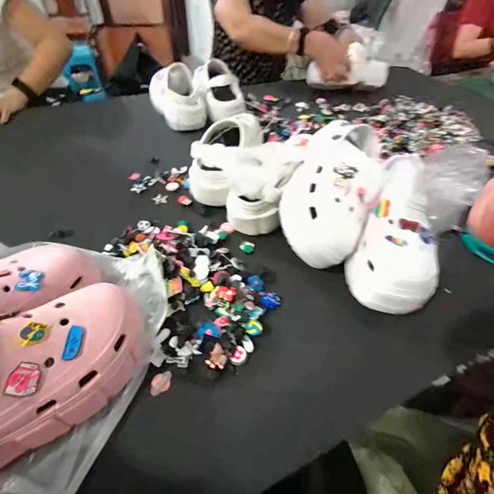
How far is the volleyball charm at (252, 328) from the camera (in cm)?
37.1
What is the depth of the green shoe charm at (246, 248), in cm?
48.2
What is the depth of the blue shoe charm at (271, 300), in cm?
40.8
